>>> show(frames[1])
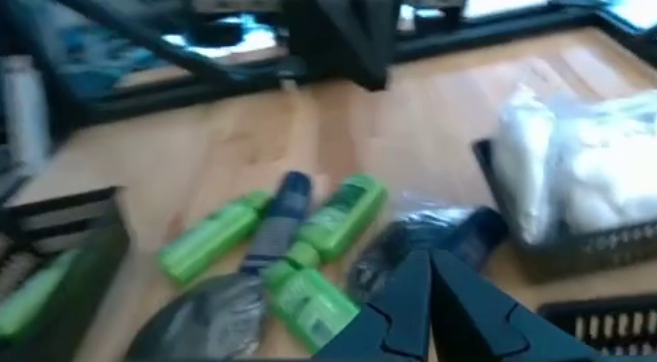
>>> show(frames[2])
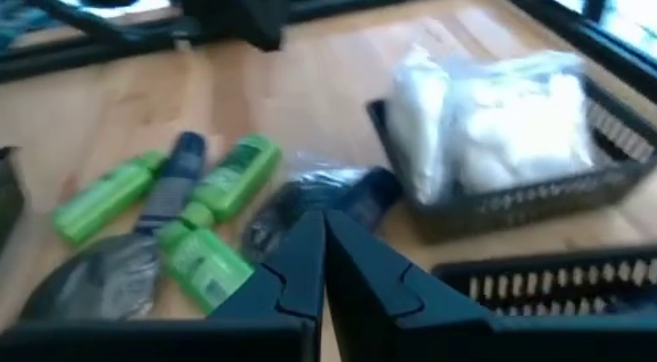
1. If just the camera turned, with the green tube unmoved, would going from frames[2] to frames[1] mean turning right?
No
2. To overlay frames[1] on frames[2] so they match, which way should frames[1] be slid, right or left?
Left
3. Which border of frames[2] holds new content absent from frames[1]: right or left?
Right
